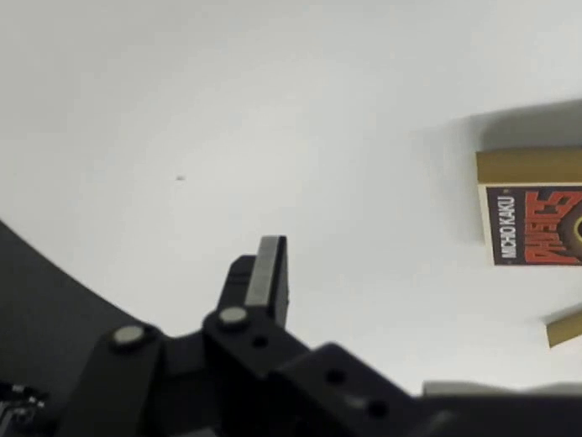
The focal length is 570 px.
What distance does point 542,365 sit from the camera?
0.644 meters

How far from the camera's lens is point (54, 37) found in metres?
0.388

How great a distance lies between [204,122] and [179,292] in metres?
0.270

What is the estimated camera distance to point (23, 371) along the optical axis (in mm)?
3286

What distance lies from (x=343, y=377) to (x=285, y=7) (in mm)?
288

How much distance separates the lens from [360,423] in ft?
0.269

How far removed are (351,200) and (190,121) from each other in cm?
14.3

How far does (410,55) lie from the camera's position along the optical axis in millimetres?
349

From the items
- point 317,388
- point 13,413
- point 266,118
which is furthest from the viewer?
point 13,413

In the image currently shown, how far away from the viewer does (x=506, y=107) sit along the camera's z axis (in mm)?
367

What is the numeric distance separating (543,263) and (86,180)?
39.0 cm

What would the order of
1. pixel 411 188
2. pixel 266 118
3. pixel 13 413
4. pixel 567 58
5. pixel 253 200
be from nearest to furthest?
pixel 567 58
pixel 266 118
pixel 411 188
pixel 253 200
pixel 13 413

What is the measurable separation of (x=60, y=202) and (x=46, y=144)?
77 mm

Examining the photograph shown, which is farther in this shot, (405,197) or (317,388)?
(405,197)

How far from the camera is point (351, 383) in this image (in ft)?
0.296

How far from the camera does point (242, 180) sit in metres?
0.474

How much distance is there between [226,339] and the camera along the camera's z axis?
0.361 ft

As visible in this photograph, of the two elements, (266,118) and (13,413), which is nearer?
(266,118)

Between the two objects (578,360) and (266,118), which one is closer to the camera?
(266,118)

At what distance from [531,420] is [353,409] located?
1.02 inches

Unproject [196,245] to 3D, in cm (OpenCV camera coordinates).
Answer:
(-9.0, 2.6, 56.3)

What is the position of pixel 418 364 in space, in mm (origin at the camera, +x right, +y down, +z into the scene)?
(154, 174, 690)

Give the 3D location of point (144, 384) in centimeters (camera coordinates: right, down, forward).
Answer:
(-2.4, 2.7, 9.9)
